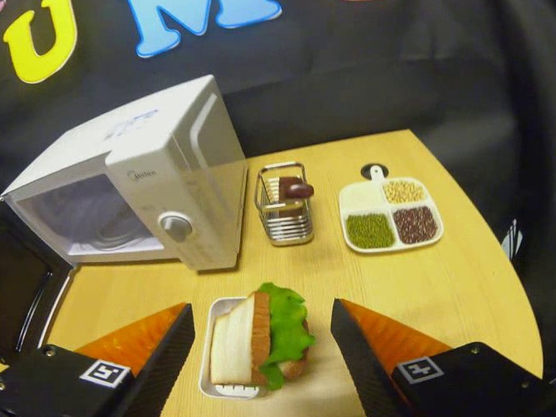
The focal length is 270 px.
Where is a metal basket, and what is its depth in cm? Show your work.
Location: (283, 215)
Edges: (256, 207), (309, 201)
Size in pixels = √((309 - 256)² + (207 - 201)²) = 53 px
True size ≈ 7.3 cm
Distance = focal length · true size / size in pixels = 270 · 7.3 / 53 = 37.2 cm
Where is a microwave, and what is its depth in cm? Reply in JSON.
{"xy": [128, 194], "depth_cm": 28.6}
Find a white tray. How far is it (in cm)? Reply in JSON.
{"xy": [362, 196], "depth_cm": 42.5}
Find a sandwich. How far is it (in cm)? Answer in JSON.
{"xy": [262, 338], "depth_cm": 20.2}
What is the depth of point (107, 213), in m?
0.517
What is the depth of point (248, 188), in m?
0.559
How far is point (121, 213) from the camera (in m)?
0.510
